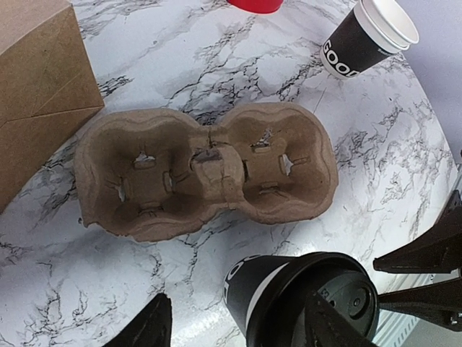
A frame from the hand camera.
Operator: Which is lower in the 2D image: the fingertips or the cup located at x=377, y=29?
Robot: the fingertips
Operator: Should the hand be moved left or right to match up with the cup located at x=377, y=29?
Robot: right
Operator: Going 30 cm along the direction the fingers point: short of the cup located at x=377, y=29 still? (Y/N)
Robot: N
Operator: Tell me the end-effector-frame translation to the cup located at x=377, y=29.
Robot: 15.4 cm right, then 15.1 cm up, then 18.9 cm forward
